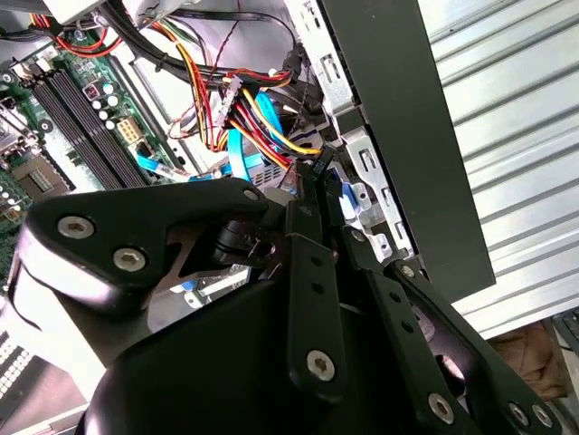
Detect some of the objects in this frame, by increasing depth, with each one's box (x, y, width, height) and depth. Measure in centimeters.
1. blue flat cable: [228, 130, 23, 51], 18.1 cm
2. blue flat cable: [256, 92, 27, 51], 21.9 cm
3. blue flat cable: [137, 154, 22, 17], 28.9 cm
4. green motherboard: [0, 44, 173, 239], 31.2 cm

